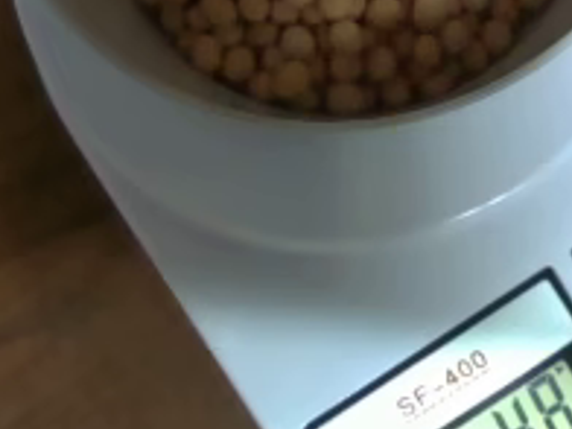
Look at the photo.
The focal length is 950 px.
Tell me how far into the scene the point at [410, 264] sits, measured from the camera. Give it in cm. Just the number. 20.7
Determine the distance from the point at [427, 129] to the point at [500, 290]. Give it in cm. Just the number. 4.8
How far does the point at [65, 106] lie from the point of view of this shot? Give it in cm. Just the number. 18.6
